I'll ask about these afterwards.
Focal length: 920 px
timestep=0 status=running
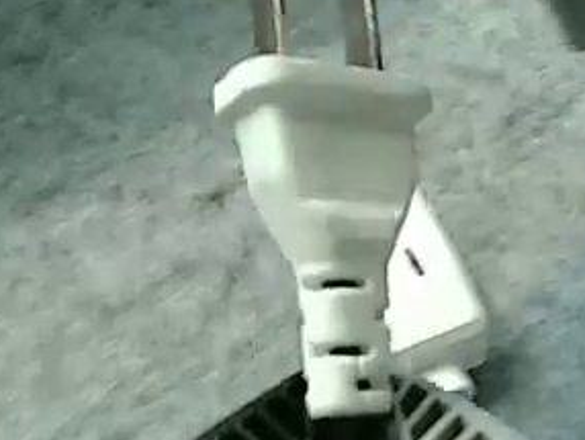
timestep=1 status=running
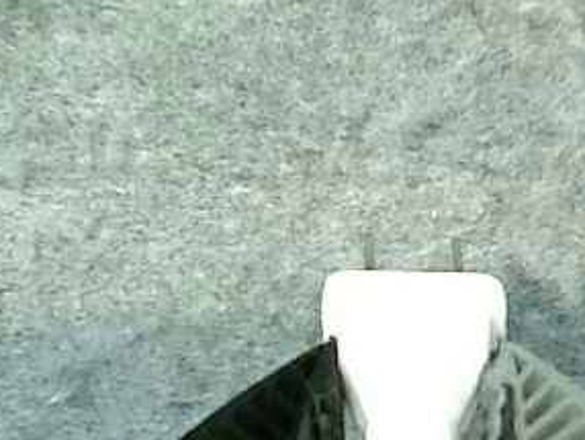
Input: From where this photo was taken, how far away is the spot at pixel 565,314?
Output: In this image, the depth of the spot at pixel 565,314 is roughly 7.2 inches.
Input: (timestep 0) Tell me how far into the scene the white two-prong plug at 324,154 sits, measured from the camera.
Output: The white two-prong plug at 324,154 lies at roughly 4.1 inches from the camera.
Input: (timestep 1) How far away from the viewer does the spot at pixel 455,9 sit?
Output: The spot at pixel 455,9 appears at a camera distance of 6.5 inches.
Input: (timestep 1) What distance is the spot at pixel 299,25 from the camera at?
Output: Seen from the camera, the spot at pixel 299,25 lies at a depth of 6.7 inches.
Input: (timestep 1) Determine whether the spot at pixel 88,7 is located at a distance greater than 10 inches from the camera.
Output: No.
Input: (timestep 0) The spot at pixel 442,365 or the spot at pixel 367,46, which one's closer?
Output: Of the spot at pixel 367,46 and the spot at pixel 442,365, the camera is closer to the spot at pixel 367,46.
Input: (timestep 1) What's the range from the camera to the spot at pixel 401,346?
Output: Looking through the camera, the spot at pixel 401,346 is about 5.2 inches away.
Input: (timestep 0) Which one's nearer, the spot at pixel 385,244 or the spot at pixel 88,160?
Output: Of the spot at pixel 385,244 and the spot at pixel 88,160, the lower depth value goes to the spot at pixel 385,244.
